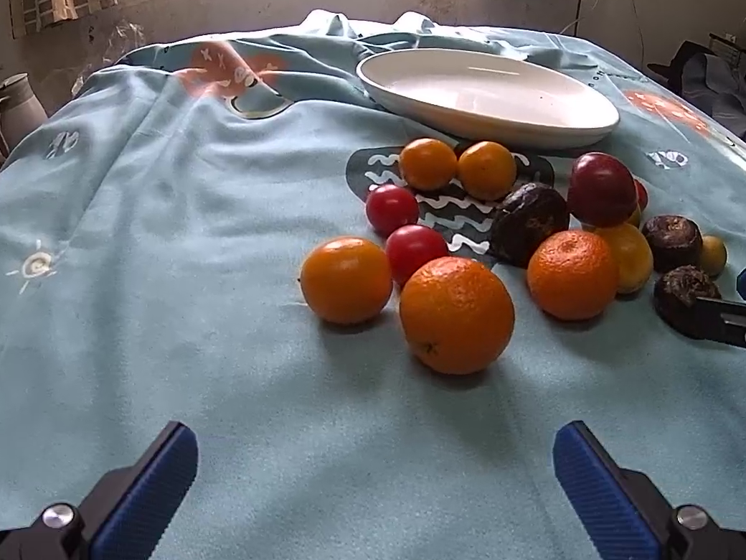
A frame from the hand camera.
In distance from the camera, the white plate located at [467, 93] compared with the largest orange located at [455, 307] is farther.
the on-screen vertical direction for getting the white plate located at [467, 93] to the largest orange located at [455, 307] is down
